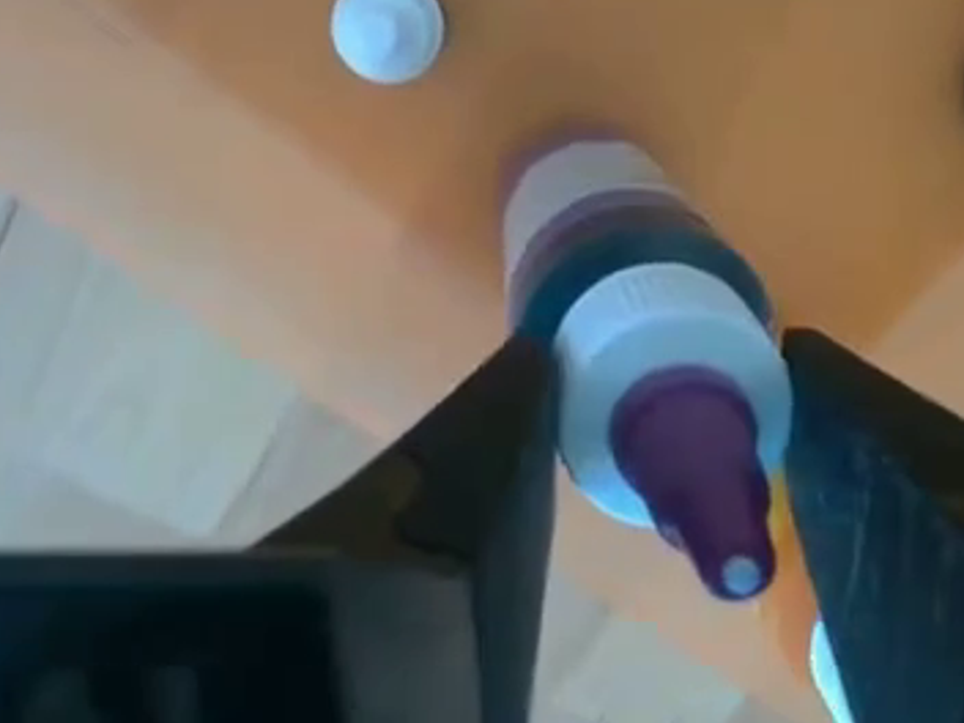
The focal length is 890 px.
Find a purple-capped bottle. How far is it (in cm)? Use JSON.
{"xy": [633, 288], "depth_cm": 9.8}
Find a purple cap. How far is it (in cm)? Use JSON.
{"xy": [683, 417], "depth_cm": 8.7}
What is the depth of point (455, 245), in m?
0.18
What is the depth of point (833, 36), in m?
0.18
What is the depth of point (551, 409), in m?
0.09
